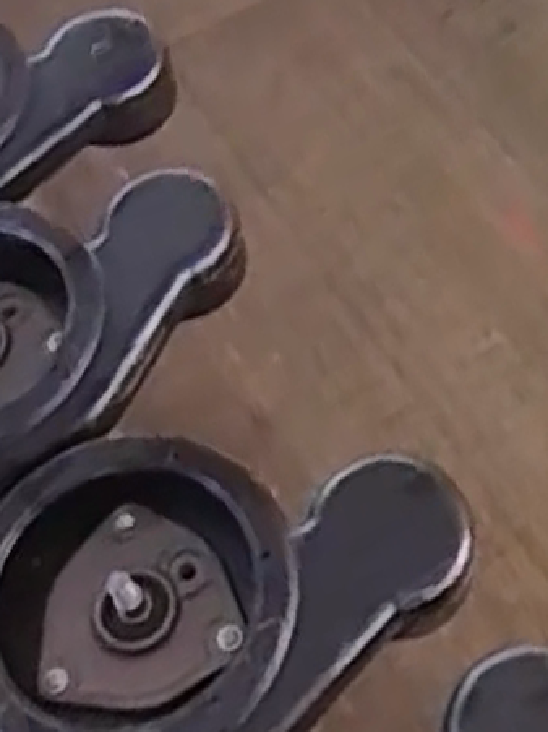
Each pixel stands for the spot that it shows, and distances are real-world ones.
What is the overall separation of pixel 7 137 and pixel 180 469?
181mm

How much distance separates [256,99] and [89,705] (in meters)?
0.448

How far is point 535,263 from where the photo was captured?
2.219 feet

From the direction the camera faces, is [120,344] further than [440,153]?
No

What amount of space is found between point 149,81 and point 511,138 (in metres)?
0.284

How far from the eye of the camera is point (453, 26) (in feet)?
2.572

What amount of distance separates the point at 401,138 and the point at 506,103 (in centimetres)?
7.2

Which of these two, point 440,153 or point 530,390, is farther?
point 440,153

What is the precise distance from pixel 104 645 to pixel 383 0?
51.3 centimetres

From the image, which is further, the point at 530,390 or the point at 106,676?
the point at 530,390

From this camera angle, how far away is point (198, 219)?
18.87 inches

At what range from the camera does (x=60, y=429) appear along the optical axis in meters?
0.448

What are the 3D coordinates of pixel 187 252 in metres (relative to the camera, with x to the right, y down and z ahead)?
(-0.033, -0.044, 0.469)

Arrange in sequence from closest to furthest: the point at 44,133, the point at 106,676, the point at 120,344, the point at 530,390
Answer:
the point at 106,676
the point at 120,344
the point at 44,133
the point at 530,390

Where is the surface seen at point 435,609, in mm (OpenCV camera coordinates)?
(52, 78, 403)

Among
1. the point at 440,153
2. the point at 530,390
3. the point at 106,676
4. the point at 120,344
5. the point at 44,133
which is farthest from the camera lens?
the point at 440,153

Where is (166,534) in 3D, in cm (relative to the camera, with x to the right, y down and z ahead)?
(-3.7, 5.7, 43.3)

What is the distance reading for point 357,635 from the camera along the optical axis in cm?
39.2

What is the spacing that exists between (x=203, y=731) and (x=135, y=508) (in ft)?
0.277

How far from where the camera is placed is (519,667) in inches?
14.94

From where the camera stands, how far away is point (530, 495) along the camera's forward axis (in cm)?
60.7

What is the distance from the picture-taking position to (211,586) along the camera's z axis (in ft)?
1.399

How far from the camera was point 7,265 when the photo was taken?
511mm
